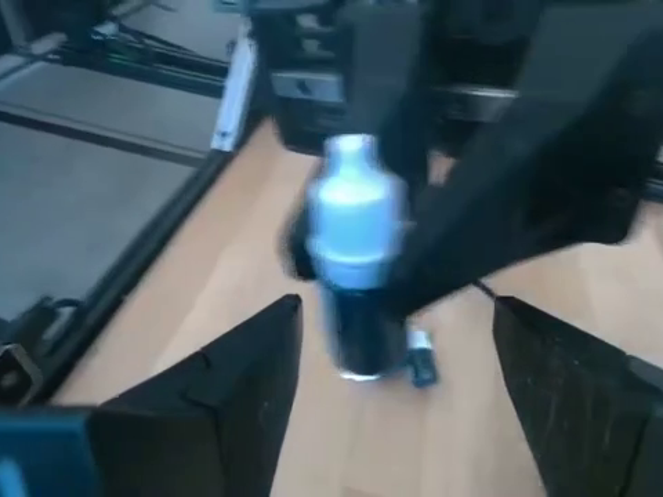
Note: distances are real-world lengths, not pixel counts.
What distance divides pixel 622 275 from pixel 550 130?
421 mm

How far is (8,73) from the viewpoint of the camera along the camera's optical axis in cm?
224.1

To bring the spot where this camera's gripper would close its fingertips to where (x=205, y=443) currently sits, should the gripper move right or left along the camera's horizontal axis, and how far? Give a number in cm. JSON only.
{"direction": "left", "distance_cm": 3.4}

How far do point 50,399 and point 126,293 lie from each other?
9.0cm

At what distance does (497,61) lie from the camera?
116mm

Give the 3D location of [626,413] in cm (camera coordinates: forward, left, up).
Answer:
(5.9, -4.1, -2.3)

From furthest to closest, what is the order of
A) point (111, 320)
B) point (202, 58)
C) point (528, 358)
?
point (202, 58)
point (111, 320)
point (528, 358)

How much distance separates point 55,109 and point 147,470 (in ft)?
7.980

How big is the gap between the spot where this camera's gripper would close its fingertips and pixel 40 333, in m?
0.267

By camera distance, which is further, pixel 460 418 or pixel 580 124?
pixel 460 418

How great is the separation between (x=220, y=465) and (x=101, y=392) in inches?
10.75

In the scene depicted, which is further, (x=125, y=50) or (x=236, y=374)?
(x=125, y=50)

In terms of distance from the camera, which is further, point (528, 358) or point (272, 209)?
point (272, 209)

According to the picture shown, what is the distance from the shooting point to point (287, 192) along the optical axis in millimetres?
463

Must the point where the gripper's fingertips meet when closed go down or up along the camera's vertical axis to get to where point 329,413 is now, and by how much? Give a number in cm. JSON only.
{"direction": "down", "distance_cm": 9.1}

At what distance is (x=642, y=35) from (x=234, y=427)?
0.099m

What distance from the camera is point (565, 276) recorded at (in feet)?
1.361

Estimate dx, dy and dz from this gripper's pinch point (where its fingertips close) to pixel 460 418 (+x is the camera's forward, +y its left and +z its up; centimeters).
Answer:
(19.5, -7.1, -9.8)

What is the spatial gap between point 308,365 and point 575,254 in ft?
0.973

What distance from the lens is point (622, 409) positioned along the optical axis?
6.0cm

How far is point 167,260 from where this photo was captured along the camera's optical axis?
38.3cm

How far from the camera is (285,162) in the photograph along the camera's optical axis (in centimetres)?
50.1

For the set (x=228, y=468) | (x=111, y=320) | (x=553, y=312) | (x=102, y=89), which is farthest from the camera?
(x=102, y=89)

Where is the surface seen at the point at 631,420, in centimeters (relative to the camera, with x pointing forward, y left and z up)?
(5.8, -4.1, -2.3)

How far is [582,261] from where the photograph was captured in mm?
432

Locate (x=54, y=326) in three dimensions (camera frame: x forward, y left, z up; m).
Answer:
(0.305, 0.180, -0.051)

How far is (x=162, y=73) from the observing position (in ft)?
1.925
